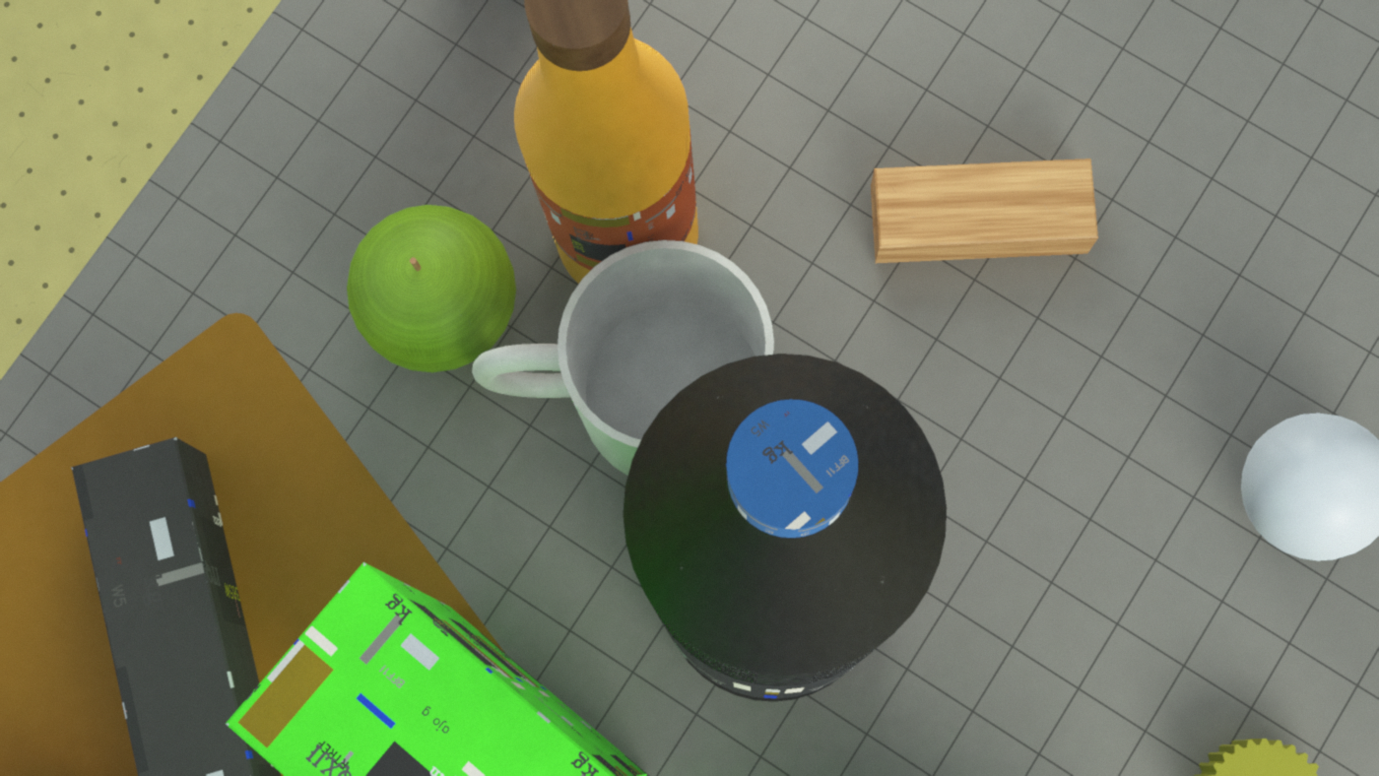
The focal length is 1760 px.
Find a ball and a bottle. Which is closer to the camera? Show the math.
Ball: at (1314, 486), depth ≈ 65.2 cm
Bottle: at (604, 134), depth ≈ 56.8 cm
Compare the depths: 56.8 < 65.2
Closer to the camera: bottle
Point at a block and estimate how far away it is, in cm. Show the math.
Location: (983, 211)
Endpoints: (873, 215), (1094, 205)
Size in pixels = √((1094 - 873)² + (215 - 205)²) = 221 px
Real size ≈ 8.9 cm
Distance = focal length · real size / size in pixels = 1760 · 8.9 / 221 = 70.9 cm
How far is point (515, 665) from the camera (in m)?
0.680
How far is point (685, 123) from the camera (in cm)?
59.9
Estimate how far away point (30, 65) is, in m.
1.733
